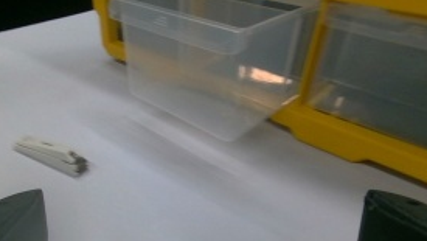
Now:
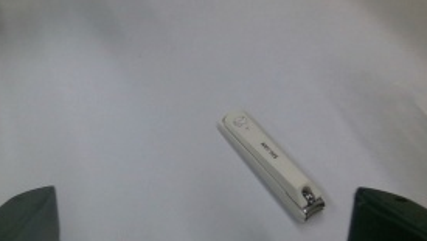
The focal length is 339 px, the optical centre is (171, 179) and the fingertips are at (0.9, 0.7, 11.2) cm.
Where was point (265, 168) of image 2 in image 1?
[46, 153]
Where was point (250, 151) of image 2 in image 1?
[35, 149]
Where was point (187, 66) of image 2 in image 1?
out of view
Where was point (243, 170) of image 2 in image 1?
[34, 162]
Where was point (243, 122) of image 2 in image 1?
[28, 138]
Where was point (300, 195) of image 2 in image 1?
[69, 156]
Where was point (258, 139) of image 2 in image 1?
[39, 141]
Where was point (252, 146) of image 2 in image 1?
[36, 146]
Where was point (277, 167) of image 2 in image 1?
[53, 148]
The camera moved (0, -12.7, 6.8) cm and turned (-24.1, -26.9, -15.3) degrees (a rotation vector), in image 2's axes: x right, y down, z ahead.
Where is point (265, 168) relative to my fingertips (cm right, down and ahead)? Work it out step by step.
Match in image 1: (46, 153)
Lens distortion: small
With the camera's turn undone = (46, 153) rotated by (24.1, 26.9, 15.3) degrees = (239, -14)
Parallax in y = -14 − 168 = -182 px
Pixels from centre = -14 − 179 = -193 px
Depth = (focal length × move down − pixels from centre × move ahead) / parallax = (339 × (-12.7) − (-193) × 6.8) / (-182) = (-4305.3 − (-1312.4)) / (-182) = -2992.9 / (-182) = 16.4 cm
Right of the camera = (x − centre x) × depth / focal length = (265 − 171) × 16.4 / 339 = 4.5 cm
Down from the camera = (y − centre y) × depth / focal length = (168 − 179) × 16.4 / 339 = -0.5 cm
From the fingertips = (right, down, depth) − fingertips = (4.5, -0.5, 16.4) − (0.9, 0.7, 11.2) = (3.6, -1.2, 5.2) cm
Between the fingers? no
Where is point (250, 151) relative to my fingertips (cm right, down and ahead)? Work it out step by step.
Match in image 1: (35, 149)
Lens distortion: small
With the camera's turn undone = (35, 149) rotated by (24.1, 26.9, 15.3) degrees = (228, -21)
Parallax in y = -21 − 151 = -172 px
Pixels from centre = -21 − 179 = -200 px
Depth = (focal length × move down − pixels from centre × move ahead) / parallax = (339 × (-12.7) − (-200) × 6.8) / (-172) = (-4305.3 − (-1360)) / (-172) = -2945.3 / (-172) = 17.1 cm
Right of the camera = (x − centre x) × depth / focal length = (250 − 171) × 17.1 / 339 = 4.0 cm
Down from the camera = (y − centre y) × depth / focal length = (151 − 179) × 17.1 / 339 = -1.4 cm
From the fingertips = (right, down, depth) − fingertips = (4.0, -1.4, 17.1) − (0.9, 0.7, 11.2) = (3.1, -2.1, 5.9) cm
Between the fingers? no
